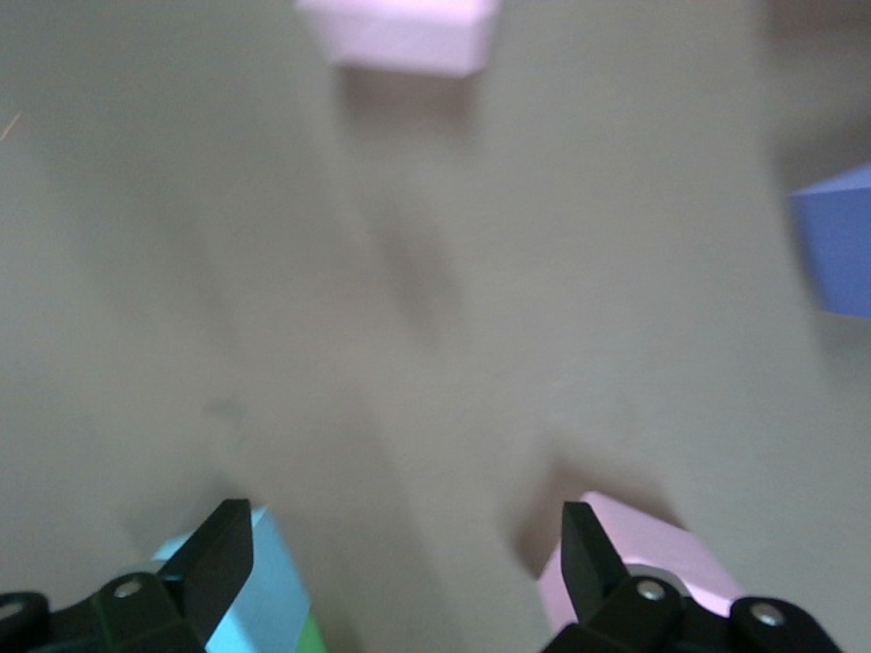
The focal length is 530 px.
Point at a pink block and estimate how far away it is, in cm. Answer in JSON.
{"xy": [430, 37], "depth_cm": 20.0}
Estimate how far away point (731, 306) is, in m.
0.257
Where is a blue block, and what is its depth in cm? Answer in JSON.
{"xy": [833, 210], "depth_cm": 22.4}
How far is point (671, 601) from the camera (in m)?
0.100
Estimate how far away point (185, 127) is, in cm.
24.1
